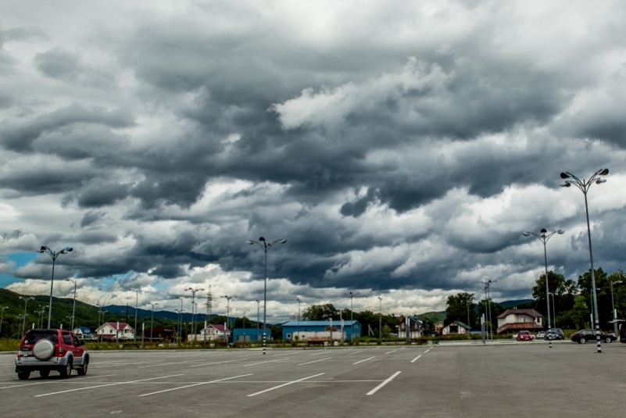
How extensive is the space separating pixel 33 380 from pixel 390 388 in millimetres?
13962

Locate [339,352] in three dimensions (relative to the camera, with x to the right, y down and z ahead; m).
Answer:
(2.23, 12.08, 48.28)

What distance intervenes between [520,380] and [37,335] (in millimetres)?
17759

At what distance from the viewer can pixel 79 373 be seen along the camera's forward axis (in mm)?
24812

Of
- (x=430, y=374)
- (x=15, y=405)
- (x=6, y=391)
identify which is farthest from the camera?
(x=430, y=374)

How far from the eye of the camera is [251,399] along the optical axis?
1448 centimetres

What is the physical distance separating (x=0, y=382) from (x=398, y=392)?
1504cm

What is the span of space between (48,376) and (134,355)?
30.2m

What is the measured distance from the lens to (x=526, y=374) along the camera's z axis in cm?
2016

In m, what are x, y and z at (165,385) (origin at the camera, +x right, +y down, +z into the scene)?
(-4.88, 5.83, 18.97)

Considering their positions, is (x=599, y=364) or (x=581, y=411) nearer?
(x=581, y=411)

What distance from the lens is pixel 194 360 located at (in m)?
38.6

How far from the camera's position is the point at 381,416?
11281mm

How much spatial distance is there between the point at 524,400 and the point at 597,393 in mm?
2328

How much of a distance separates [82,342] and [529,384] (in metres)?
20.2

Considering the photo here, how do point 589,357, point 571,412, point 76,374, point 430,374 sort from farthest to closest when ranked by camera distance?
point 589,357, point 76,374, point 430,374, point 571,412

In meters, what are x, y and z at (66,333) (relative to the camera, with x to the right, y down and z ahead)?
(-10.09, 5.09, 23.55)

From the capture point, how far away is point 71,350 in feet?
76.9

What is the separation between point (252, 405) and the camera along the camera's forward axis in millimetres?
13391

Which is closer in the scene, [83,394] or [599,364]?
[83,394]

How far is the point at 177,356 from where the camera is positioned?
46844 mm

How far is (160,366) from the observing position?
3183 centimetres
